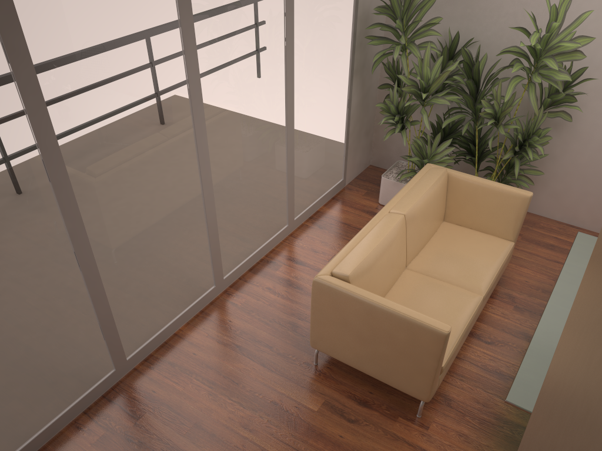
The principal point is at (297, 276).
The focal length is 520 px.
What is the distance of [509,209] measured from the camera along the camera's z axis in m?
4.01

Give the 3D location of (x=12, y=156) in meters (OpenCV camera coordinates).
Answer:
(-1.28, -0.54, 2.34)

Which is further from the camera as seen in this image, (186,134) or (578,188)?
(578,188)

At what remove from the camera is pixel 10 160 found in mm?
2338

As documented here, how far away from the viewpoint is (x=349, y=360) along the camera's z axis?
11.1 ft

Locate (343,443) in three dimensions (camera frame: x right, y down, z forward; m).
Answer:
(0.28, 1.03, 3.18)

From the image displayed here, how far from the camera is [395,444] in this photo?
125 inches

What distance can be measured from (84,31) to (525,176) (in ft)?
12.7

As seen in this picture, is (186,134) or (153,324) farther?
(153,324)

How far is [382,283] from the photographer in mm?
3467

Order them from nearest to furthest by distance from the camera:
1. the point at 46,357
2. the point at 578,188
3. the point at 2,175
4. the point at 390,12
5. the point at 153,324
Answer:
the point at 2,175
the point at 46,357
the point at 153,324
the point at 390,12
the point at 578,188

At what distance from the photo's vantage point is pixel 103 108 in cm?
265

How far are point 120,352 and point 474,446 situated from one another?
2331 mm

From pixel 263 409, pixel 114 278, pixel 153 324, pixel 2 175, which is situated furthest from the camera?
pixel 153 324

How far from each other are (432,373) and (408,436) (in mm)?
475

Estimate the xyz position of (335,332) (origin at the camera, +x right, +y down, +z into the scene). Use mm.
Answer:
(247, 360, 3313)

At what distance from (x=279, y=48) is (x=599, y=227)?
3.39 meters

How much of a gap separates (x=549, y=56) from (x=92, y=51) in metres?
3.01

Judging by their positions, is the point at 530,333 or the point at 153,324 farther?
the point at 530,333

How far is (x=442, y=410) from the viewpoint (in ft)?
11.0

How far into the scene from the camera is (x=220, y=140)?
138 inches

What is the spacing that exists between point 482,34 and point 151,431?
165 inches

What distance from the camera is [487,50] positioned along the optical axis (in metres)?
4.58
